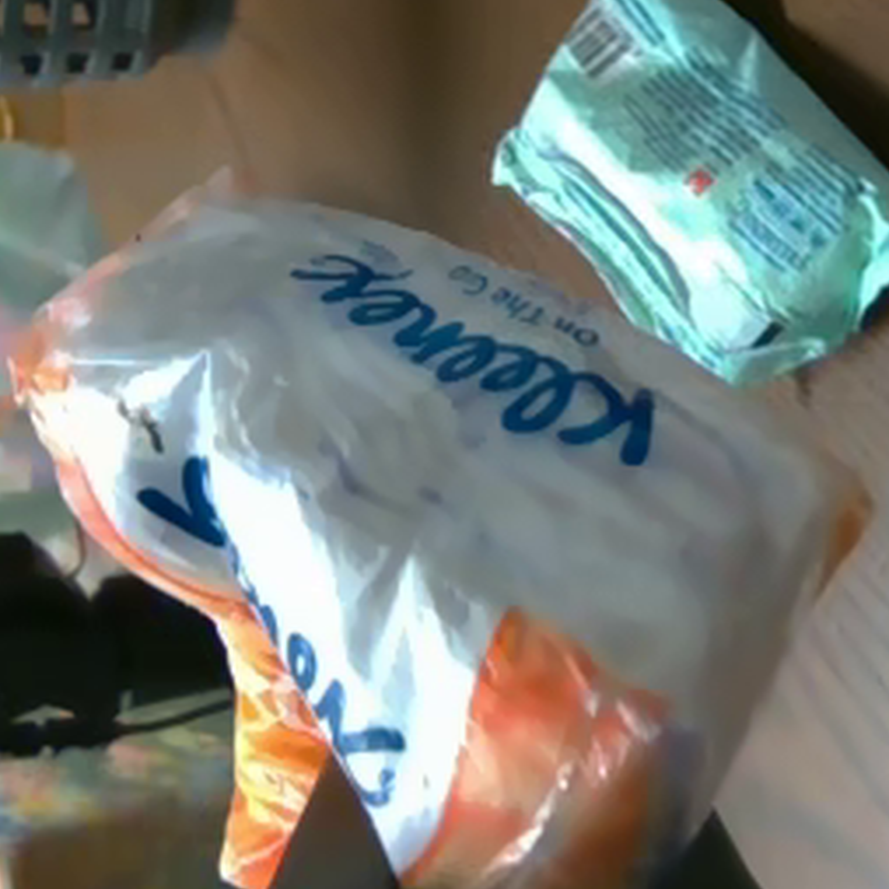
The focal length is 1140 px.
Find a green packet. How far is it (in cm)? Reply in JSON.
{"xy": [677, 155], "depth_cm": 25.1}
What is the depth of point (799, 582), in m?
0.08
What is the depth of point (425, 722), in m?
0.07
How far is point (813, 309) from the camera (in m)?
0.24
